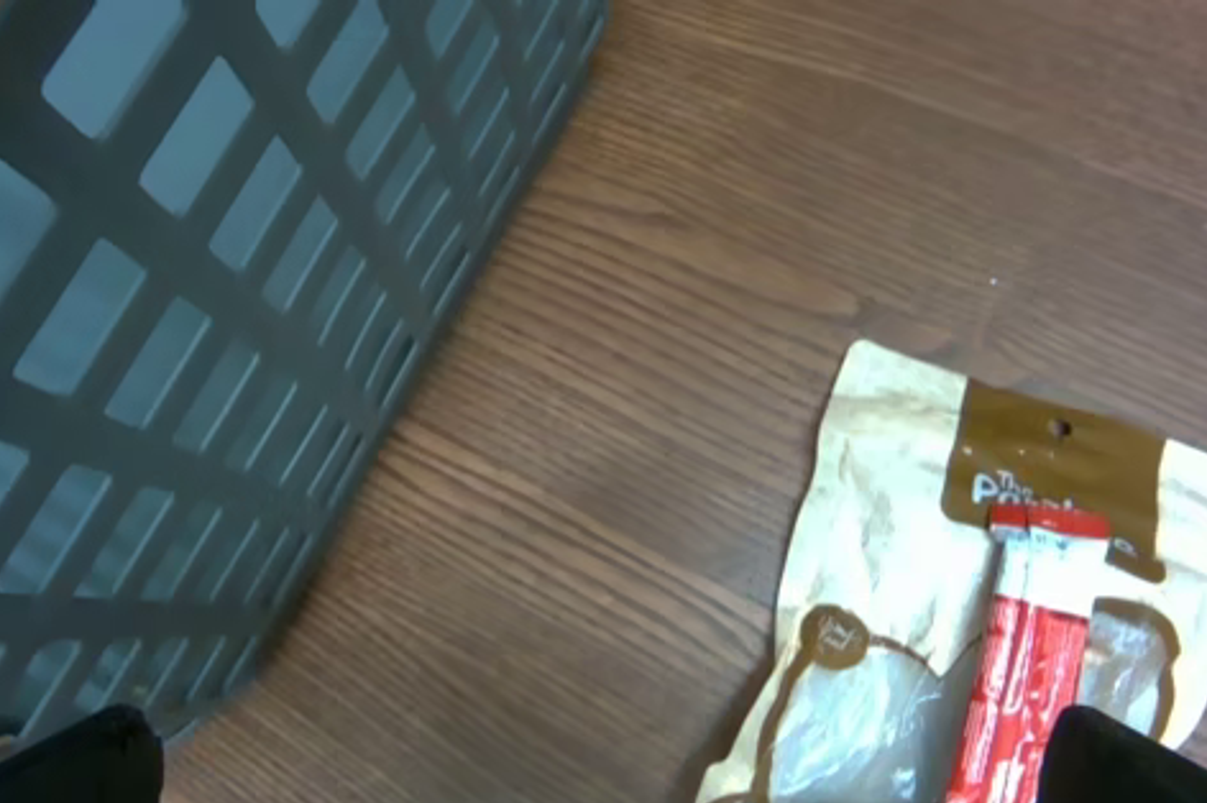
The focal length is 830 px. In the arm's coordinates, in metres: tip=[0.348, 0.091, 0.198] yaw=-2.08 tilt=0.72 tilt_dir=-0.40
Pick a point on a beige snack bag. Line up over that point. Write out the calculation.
Beige snack bag: pixel (937, 446)
Where the gripper would land: (635, 705)
Offset right in the image ≈ 0.108 m
Offset up in the image ≈ 0.090 m
Image right, in the arm's axes = (cos(yaw), sin(yaw)) = (cos(-2.08), sin(-2.08)) = (-0.487, -0.873)
Image up, in the arm's axes = (-sin(yaw), cos(yaw)) = (0.873, -0.487)
Move = offset right * image right + offset up * image up = 0.108 * (-0.487, -0.873) + 0.090 * (0.873, -0.487) = (0.026, -0.138) m
New position = tip + move = (0.348, 0.091) + (0.026, -0.138) = (0.374, -0.047) m
Length of the move = sqrt(0.026^2 + (-0.138)^2) = 0.140 m
Lined up before moving (within 0.02 m)? 0.140 >= 0.02, so no
